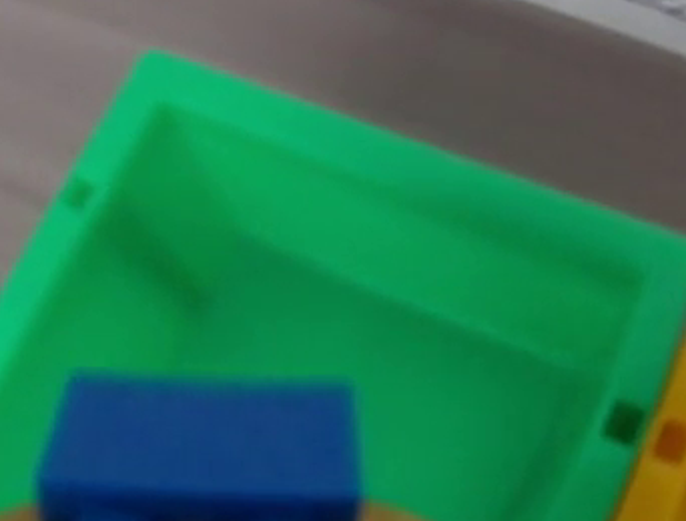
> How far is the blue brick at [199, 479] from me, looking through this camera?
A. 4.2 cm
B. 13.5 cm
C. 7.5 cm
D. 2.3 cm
C.
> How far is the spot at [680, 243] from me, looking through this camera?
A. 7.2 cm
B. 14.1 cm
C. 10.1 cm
B.
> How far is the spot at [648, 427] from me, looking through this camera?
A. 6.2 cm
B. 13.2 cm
B.
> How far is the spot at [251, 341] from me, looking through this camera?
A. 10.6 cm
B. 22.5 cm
B.
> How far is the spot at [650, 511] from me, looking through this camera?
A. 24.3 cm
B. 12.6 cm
B.
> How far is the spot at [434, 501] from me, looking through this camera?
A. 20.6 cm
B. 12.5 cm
A.
